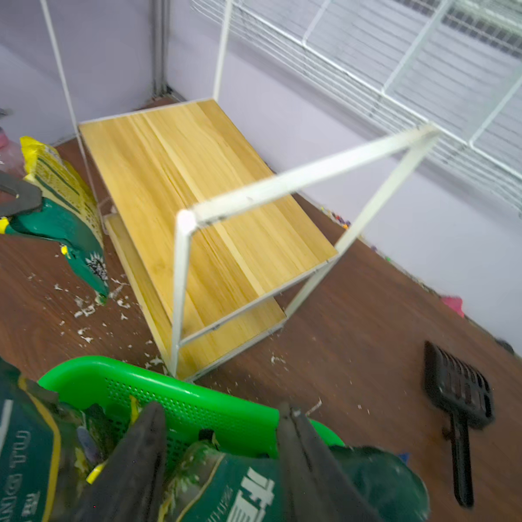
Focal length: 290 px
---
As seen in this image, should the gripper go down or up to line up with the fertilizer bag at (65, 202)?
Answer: up
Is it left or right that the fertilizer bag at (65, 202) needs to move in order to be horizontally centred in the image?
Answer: right
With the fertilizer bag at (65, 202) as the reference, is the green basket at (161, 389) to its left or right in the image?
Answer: right
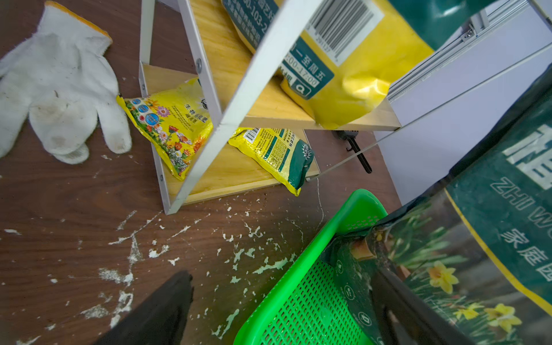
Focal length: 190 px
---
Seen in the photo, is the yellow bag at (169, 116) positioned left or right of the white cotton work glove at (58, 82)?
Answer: right
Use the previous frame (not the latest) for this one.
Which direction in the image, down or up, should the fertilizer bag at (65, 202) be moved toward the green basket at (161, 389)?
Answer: down
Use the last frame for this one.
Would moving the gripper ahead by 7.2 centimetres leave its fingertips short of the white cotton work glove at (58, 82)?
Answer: yep
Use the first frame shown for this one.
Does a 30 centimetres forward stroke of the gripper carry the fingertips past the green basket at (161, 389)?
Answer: yep
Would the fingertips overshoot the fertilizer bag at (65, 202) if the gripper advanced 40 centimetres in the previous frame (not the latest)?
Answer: yep
